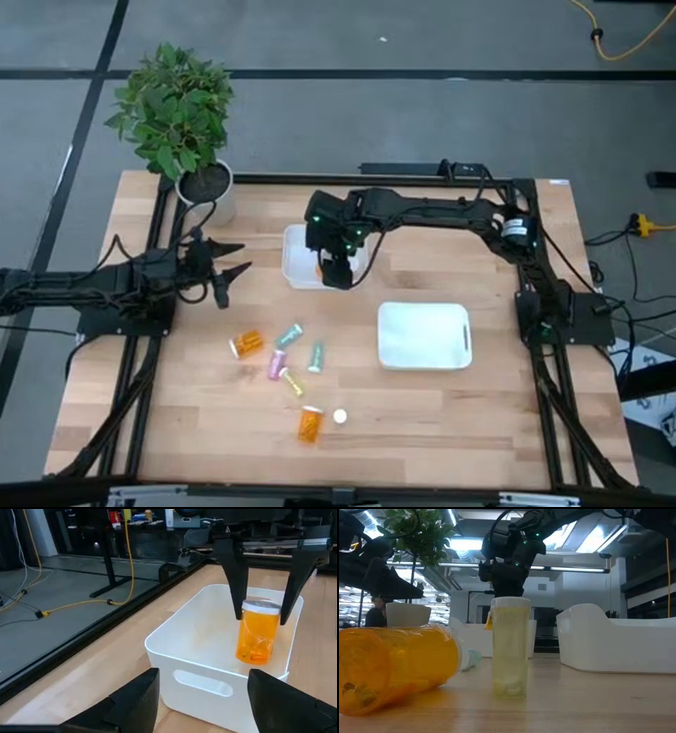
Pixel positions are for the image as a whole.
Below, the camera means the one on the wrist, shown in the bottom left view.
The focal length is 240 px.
Q1. Estimate the distance from the camera to the orange bottle located at column 259, row 632. Give it in inches. Number only.
A1. 10.1

Q2. How long is the orange bottle located at column 259, row 632 in reality? Give it in inches. Number only.
A2. 2.9

Q3. Measure the width of the orange bottle located at column 259, row 632 from the image. Give it in inches. Number only.
A3. 1.5

Q4. I want to know how far the small white bin located at column 196, row 670 is from the camera. Give it in inches. Number only.
A4. 8.2

